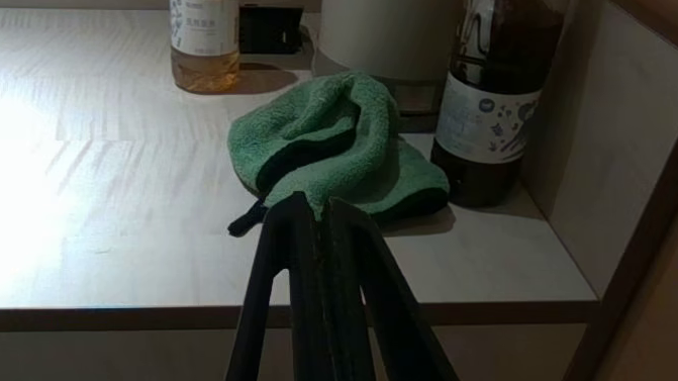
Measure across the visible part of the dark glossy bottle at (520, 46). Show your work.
Physical size ~ 6.1 cm
Edge pixels: (459, 29), (555, 56)
Size in the image = sqrt((555 - 459)**2 + (56 - 29)**2) = 100 px
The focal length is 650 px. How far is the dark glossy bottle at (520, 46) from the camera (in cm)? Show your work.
Depth = focal length * physical size / size in the image = 650 * 6.1 / 100 = 39.6 cm
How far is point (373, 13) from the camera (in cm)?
51.4
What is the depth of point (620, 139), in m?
0.38
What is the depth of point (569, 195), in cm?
43.5
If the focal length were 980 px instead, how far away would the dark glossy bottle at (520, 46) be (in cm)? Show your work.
Depth = focal length * physical size / size in the image = 980 * 6.1 / 100 = 59.8 cm
